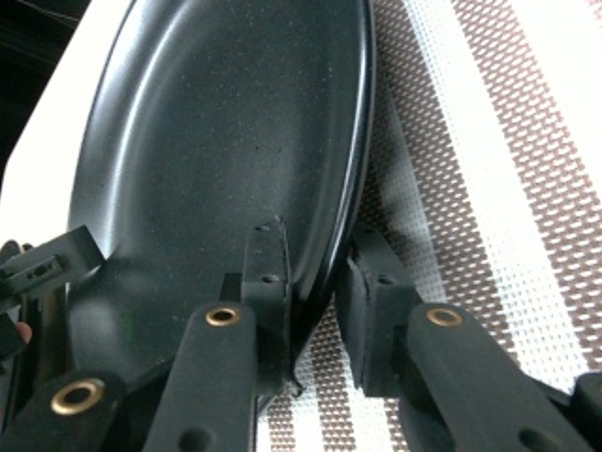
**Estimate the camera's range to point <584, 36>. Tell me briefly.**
Along the camera's viewing axis, point <584, 36> is 0.087 meters out.

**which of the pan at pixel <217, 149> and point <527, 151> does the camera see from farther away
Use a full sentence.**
Ranking the pan at pixel <217, 149> and point <527, 151> by depth, the farther comes out as the pan at pixel <217, 149>.

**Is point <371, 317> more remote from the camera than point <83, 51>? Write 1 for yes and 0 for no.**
0

